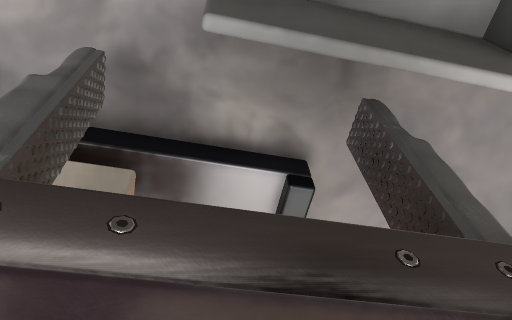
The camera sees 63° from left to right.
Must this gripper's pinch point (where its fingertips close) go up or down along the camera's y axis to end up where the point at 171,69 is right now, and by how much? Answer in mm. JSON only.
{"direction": "up", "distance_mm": 19}

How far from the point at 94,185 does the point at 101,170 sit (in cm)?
1.2

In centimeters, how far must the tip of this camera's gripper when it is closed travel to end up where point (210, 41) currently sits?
4.0

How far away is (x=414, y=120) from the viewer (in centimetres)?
23.3

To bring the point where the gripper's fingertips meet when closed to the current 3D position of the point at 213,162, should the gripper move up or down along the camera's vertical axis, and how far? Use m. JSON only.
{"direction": "down", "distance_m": 0.028}

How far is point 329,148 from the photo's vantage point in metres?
0.239

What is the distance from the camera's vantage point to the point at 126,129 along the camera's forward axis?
0.225 m

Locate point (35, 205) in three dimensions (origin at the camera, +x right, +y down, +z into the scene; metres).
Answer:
(-0.036, 0.007, 0.067)

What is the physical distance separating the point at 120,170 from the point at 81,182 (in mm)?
18

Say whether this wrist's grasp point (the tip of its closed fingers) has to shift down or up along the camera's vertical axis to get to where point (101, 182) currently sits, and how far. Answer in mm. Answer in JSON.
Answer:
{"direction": "down", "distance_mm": 36}

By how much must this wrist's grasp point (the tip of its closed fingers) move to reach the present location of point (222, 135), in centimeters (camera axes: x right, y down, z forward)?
(-0.9, 1.3, 4.7)

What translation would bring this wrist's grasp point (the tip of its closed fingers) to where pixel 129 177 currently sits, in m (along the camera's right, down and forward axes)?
(-0.046, 0.034, -0.002)

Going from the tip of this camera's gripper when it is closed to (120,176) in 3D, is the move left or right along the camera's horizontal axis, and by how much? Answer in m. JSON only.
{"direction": "left", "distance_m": 0.050}

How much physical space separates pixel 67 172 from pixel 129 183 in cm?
2.6

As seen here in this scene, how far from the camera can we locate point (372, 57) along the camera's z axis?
136 millimetres

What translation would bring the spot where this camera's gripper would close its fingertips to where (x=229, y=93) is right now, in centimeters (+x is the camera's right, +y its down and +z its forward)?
(-0.5, -0.9, 3.5)

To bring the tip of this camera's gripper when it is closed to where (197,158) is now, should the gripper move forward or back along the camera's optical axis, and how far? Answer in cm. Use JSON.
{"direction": "forward", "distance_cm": 3.4}

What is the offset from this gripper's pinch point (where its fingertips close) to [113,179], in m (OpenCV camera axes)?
(-0.052, 0.035, -0.006)

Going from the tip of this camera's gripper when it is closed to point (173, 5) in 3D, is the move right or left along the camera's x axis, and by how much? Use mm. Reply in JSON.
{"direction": "left", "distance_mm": 29}

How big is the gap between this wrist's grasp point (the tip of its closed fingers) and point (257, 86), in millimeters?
37
